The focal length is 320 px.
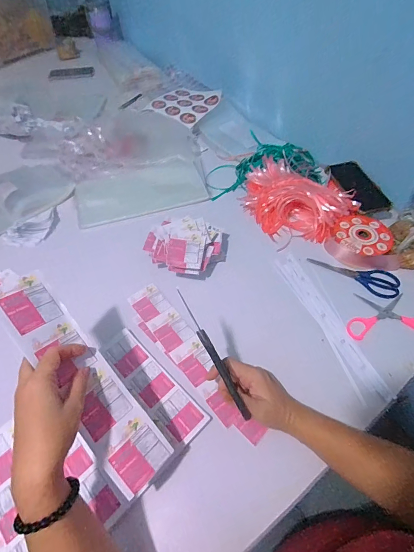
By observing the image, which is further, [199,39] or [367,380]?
[199,39]

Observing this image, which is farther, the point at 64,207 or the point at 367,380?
the point at 64,207

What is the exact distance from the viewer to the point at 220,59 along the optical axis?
39.76 inches

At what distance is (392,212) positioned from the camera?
69.8 centimetres

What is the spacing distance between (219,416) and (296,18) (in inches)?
35.57

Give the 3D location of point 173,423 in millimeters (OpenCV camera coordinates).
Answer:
(-49, 214, 460)

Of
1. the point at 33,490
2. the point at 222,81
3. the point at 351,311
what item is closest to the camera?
the point at 33,490

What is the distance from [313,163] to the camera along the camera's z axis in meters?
0.842

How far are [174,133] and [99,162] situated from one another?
21.3 centimetres

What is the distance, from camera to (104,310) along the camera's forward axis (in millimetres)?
587

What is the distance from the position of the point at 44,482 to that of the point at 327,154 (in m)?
0.850

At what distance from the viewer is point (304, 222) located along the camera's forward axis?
2.281 feet

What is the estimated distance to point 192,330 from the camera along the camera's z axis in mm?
558

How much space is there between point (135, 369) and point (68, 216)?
42.0cm

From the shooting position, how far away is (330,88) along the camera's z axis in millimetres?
742

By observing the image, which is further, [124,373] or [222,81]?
[222,81]

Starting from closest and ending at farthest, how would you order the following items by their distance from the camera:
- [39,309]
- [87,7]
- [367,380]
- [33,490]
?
[33,490]
[39,309]
[367,380]
[87,7]

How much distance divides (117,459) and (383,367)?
417 millimetres

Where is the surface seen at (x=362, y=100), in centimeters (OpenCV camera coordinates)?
(33.2, -37.6, 67.7)

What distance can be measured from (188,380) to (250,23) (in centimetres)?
96.3

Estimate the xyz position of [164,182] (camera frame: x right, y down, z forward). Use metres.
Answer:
(-0.104, -0.231, 0.781)

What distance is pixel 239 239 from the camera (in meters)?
0.688

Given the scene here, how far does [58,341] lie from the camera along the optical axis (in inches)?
15.21
